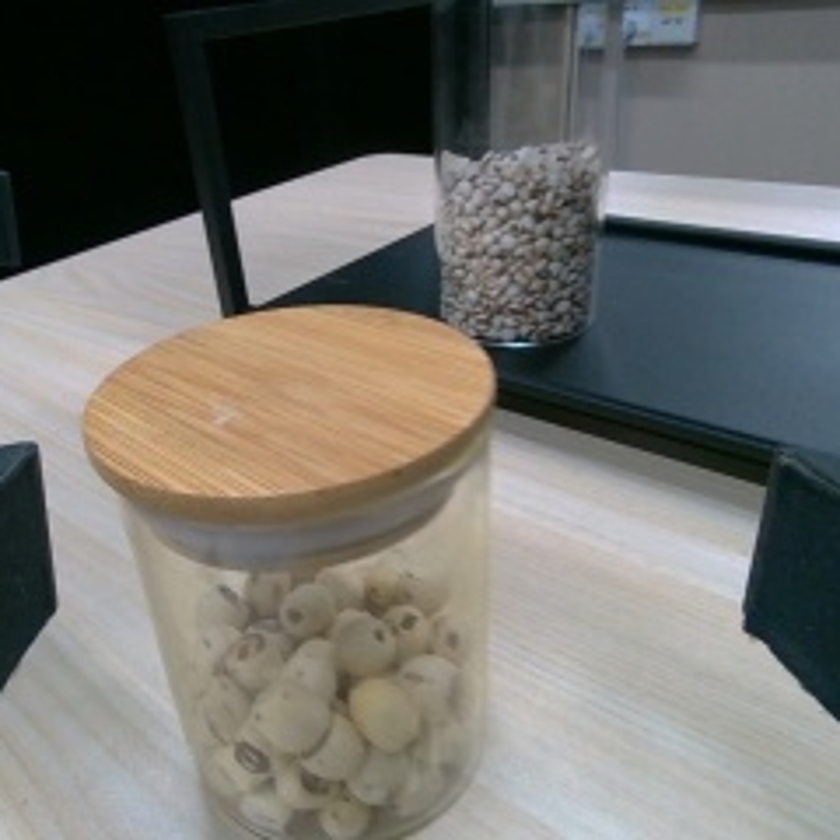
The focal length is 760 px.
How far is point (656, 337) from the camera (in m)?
0.32
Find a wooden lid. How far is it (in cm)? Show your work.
Location: (285, 411)
Edges: (85, 440), (491, 389)
Size in pixels = √((491 - 85)² + (440 - 389)²) = 409 px
Real size ≈ 7.0 cm
Depth = focal length · real size / size in pixels = 760 · 7.0 / 409 = 13.0 cm
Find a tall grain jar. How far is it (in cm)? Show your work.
Location: (523, 68)
Edges: (439, 173), (607, 173)
Size in pixels = 607 - 439 = 168 px
Real size ≈ 6.6 cm
Depth = focal length · real size / size in pixels = 760 · 6.6 / 168 = 29.9 cm
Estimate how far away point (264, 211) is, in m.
0.60
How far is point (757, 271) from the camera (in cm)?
37.2
